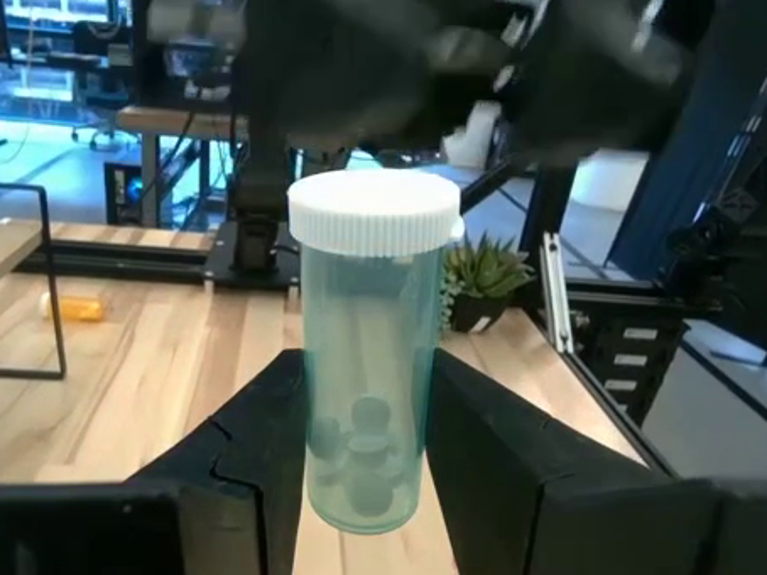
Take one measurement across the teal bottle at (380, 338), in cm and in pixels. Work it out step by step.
Physical size ≈ 6.7 cm
Endpoints: (373, 170), (390, 530)
Size in the image = √((390 − 373)² + (530 − 170)²) = 360 px
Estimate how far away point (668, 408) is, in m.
2.087
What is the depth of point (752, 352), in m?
2.569
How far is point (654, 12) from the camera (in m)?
0.167
